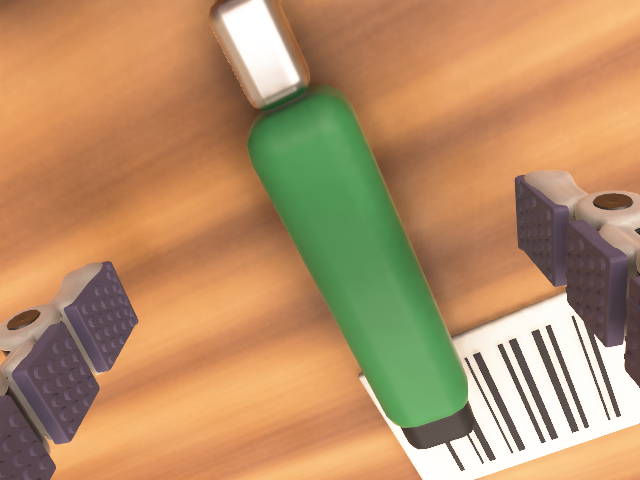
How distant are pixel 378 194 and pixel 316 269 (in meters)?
0.029

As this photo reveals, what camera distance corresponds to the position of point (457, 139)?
0.164 metres

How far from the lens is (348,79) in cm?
15.6

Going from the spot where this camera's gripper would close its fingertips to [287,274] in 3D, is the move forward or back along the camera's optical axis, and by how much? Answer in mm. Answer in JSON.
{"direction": "forward", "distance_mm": 37}

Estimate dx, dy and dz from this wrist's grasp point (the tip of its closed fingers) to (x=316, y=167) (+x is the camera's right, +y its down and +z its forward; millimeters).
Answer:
(1, -23, -15)

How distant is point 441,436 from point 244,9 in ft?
0.490

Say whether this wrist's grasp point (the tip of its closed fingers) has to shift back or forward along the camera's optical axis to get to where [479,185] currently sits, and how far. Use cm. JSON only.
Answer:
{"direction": "forward", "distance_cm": 2.2}

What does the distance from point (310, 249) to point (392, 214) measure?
25 millimetres

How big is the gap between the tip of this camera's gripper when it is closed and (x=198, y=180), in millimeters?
49

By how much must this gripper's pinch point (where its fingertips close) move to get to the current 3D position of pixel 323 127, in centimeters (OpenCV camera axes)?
(0.3, -3.2, -1.9)

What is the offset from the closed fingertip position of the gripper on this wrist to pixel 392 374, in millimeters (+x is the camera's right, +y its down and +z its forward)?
(25, 39, 14)

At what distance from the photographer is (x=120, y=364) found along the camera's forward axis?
0.204 metres

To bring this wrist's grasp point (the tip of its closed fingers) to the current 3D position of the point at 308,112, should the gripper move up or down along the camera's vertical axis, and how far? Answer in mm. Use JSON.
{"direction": "up", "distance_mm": 36}

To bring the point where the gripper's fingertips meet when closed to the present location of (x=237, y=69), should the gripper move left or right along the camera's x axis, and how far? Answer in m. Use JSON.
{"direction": "left", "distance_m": 0.020}

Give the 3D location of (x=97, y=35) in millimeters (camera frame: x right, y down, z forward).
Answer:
(-65, -60, 149)

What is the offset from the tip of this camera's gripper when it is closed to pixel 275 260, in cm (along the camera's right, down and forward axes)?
(-1.4, 0.4, 3.4)

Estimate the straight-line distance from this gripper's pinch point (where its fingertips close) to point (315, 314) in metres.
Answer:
0.051

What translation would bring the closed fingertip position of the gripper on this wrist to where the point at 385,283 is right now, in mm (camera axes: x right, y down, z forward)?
(21, 9, 0)

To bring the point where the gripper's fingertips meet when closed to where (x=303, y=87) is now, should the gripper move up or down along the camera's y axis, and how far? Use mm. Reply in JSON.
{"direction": "up", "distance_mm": 44}

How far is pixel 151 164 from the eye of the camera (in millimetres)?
167
